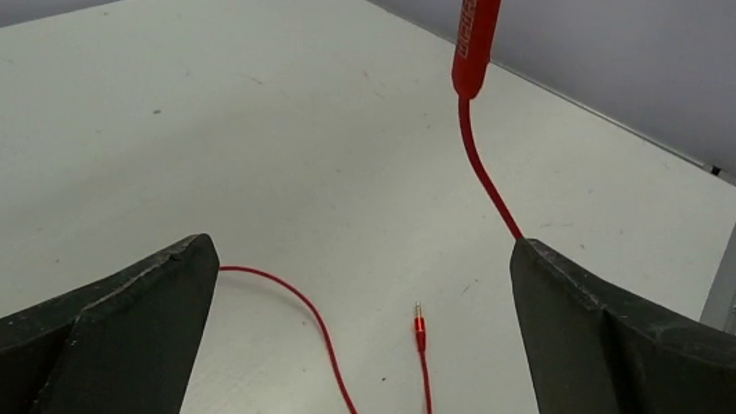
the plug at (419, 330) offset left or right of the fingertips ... Right 3.2 cm
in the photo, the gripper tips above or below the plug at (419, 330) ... Above
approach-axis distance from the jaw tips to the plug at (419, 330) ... 8.1 cm
